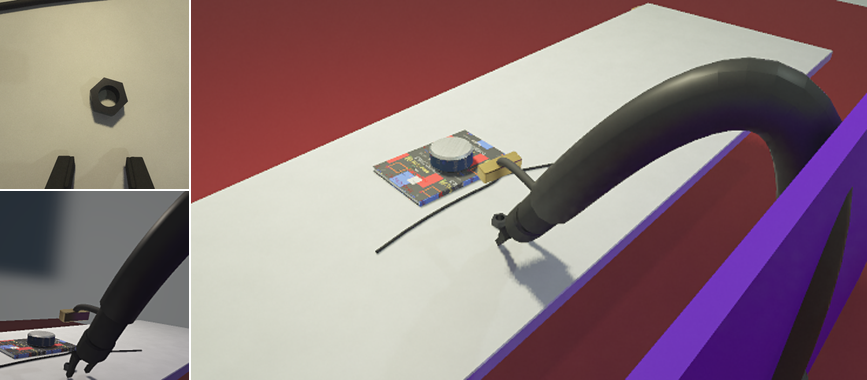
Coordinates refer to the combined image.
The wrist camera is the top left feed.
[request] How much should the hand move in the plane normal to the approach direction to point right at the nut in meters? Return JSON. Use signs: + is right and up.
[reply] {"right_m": 0.009, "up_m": 0.043}
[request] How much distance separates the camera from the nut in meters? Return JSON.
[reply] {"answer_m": 0.118}
